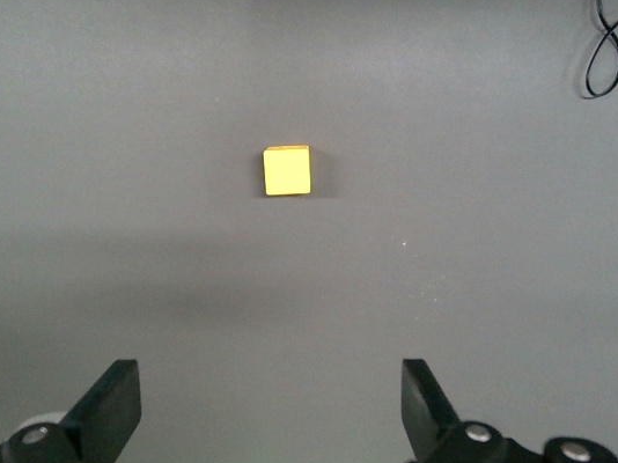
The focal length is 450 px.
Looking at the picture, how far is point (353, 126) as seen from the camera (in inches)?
20.82

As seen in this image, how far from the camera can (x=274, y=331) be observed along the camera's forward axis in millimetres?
591

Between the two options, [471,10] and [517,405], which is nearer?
[471,10]

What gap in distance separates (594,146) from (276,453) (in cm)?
57.2

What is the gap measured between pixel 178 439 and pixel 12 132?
463mm

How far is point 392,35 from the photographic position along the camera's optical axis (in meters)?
0.505

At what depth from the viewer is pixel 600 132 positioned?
532 mm

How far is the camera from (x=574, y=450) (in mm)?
99

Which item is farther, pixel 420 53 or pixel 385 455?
pixel 385 455

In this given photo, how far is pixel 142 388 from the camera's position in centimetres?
61.1

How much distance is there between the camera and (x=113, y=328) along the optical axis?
1.932 feet

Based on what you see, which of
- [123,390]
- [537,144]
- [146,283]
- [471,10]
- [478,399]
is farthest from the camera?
[478,399]

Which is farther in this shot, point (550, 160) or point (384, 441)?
point (384, 441)

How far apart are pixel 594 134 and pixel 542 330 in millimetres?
251

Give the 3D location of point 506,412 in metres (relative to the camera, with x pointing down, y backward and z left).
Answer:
(0.245, -0.620, -0.266)

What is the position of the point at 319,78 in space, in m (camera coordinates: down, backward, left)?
(-0.178, -0.515, -0.012)

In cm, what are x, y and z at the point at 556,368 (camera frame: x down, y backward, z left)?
(18.0, -60.4, -32.5)

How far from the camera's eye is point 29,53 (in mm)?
506

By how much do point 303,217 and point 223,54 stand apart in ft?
0.699

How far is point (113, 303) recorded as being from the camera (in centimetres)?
58.1

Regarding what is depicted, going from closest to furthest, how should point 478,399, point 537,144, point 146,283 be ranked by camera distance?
1. point 537,144
2. point 146,283
3. point 478,399

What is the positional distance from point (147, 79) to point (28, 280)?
30.9cm

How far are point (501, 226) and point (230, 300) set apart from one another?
0.352 metres
